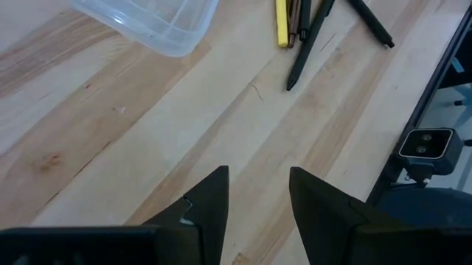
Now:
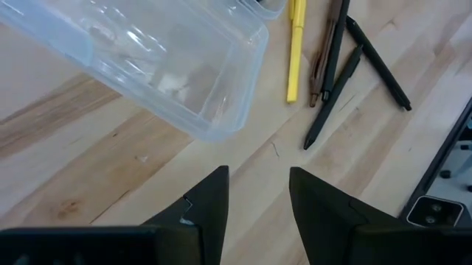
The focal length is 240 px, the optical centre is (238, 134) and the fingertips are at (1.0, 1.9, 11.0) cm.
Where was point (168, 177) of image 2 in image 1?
[149, 126]
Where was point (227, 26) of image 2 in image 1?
out of view
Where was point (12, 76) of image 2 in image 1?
out of view
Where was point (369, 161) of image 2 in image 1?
[355, 101]
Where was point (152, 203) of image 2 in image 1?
[136, 153]
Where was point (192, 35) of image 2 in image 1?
out of view
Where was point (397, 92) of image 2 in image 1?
[378, 28]
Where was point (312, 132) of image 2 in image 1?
[293, 73]
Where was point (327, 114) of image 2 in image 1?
[307, 54]
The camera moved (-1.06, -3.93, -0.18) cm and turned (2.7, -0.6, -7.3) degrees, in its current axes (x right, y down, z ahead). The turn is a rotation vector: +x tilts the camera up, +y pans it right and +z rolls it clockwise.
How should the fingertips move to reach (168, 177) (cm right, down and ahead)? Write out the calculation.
In image 1: (149, 126)
Lens distortion: small
Without the rotation = (149, 126) rotated by (-2.7, 0.6, 7.3) degrees = (153, 126)
Disparity in y = 126 - 177 = -51 px
Pixels from centre = 126 - 134 = -8 px
Depth = (focal length * move down - pixels from centre * move ahead) / disparity = (240 * (-3.93) - (-8) * (-0.18)) / (-51) = (-943.2 - 1.44) / (-51) = -944.64 / (-51) = 18.5 cm
Right of the camera = (x - centre x) * depth / focal length = (168 - 238) * 18.5 / 240 = -5.4 cm
Down from the camera = (y - centre y) * depth / focal length = (177 - 134) * 18.5 / 240 = 3.3 cm
From the fingertips = (right, down, depth) - fingertips = (-5.4, 3.3, 18.5) - (1.0, 1.9, 11.0) = (-6.4, 1.4, 7.5) cm
Between the fingers? no
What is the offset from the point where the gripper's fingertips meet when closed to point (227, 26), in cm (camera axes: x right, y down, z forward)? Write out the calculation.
In image 1: out of view, so can't triangulate
Estimated depth ~ 21.1 cm
Right of the camera = (x - centre x) * depth / focal length = (227 - 238) * 21.1 / 240 = -1.0 cm
Down from the camera = (y - centre y) * depth / focal length = (26 - 134) * 21.1 / 240 = -9.5 cm
From the fingertips = (right, down, depth) - fingertips = (-1.0, -9.5, 21.1) - (1.0, 1.9, 11.0) = (-2.0, -11.4, 10.1) cm
Between the fingers? no
